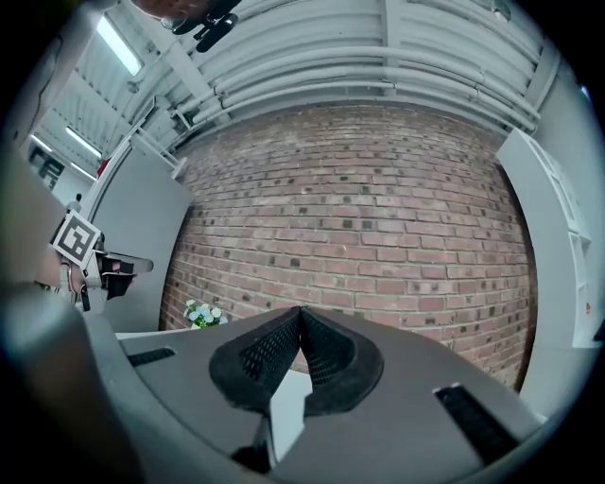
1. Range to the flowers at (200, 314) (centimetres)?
around 44.0 centimetres
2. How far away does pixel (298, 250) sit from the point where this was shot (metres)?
around 0.582 metres
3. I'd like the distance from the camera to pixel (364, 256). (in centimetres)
around 51.0 centimetres
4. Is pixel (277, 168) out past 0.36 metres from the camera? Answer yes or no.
yes
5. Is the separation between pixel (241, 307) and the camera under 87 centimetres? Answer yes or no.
yes
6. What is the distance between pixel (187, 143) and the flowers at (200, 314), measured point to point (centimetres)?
around 245.3 centimetres
